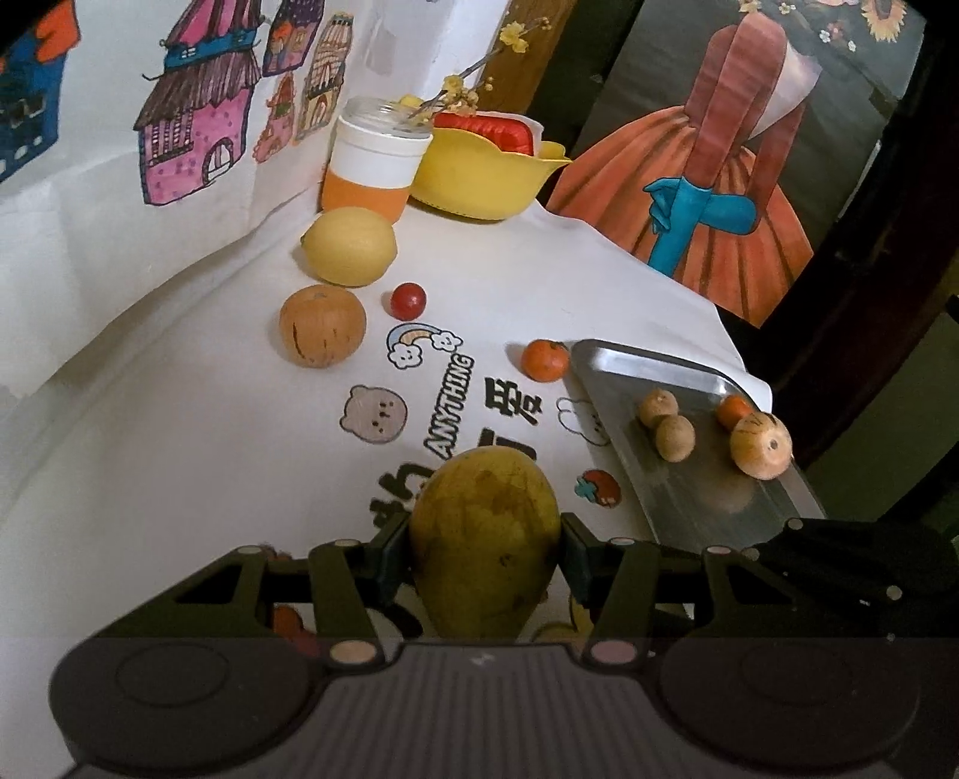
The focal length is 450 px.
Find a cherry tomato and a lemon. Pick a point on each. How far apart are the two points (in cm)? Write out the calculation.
Cherry tomato: at (407, 301), depth ≈ 27.6 cm
Lemon: at (351, 244), depth ≈ 25.8 cm
Offset in the image plane ≈ 5.0 cm
Depth offset = 27.6 - 25.8 = 1.8 cm
Total distance = √(offset in the image plane² + depth offset²) = √(5.0² + 1.8²) = 5.3 cm
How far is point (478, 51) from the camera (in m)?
0.448
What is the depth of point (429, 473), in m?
0.208
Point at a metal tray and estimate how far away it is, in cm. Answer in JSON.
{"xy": [697, 501], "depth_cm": 26.1}
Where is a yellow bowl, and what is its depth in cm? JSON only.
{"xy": [464, 174], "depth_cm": 38.4}
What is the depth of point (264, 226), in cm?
27.9
